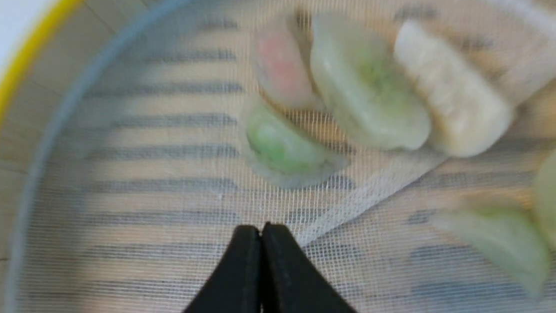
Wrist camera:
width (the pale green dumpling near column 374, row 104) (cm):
3
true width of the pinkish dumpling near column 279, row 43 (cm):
2
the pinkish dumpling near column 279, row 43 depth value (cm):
18
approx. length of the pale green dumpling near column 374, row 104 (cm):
6
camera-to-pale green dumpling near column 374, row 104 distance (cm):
16
